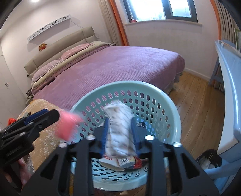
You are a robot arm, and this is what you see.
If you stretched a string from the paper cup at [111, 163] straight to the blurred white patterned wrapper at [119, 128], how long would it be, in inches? 8.3
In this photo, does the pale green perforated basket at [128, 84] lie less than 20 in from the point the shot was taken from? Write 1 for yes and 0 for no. 1
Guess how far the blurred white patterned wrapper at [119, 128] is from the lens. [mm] 105
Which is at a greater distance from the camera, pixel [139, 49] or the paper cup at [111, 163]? pixel [139, 49]
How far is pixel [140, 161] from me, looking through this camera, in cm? 26.4
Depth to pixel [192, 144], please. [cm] 56.5
